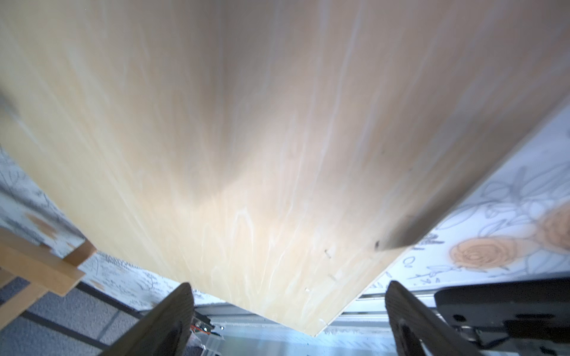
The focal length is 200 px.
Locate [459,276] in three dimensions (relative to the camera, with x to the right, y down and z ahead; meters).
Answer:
(0.101, 0.053, 0.117)

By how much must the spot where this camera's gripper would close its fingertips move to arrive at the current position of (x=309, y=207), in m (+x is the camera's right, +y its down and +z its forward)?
(0.011, -0.037, 0.011)

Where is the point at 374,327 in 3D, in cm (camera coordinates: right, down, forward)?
(8.5, 13.6, 19.6)

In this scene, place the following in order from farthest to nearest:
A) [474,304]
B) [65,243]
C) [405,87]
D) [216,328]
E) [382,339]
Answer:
[216,328] → [65,243] → [382,339] → [474,304] → [405,87]

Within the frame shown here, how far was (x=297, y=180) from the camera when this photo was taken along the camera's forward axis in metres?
0.096

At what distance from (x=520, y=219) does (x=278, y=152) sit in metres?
0.107

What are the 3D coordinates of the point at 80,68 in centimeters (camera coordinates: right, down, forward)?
(-9.2, -4.6, 8.9)

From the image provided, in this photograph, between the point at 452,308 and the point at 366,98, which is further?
the point at 452,308

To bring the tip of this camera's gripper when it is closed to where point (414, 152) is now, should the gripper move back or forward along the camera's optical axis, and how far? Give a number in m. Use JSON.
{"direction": "back", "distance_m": 0.019}

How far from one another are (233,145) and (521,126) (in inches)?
4.10

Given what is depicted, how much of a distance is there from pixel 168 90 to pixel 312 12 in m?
0.064

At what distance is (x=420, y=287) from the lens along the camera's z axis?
0.136 m

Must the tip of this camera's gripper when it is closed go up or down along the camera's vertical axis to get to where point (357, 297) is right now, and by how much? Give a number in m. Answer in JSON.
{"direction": "down", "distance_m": 0.038}

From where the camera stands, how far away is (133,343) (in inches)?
2.51

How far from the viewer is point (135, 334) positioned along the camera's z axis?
0.217 feet

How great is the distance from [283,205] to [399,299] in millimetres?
66

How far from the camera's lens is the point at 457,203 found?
0.287 ft

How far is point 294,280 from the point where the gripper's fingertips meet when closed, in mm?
71

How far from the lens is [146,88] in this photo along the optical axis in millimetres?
86

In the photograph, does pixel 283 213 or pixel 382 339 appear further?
pixel 382 339

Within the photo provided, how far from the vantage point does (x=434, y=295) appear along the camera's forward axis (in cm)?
13.6

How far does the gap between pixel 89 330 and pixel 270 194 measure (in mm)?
795

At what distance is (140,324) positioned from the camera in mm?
70

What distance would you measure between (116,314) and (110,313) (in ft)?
0.047

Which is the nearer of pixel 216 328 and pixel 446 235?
pixel 446 235

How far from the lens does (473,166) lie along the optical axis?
0.075 metres

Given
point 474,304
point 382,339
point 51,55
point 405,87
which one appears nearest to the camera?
point 405,87
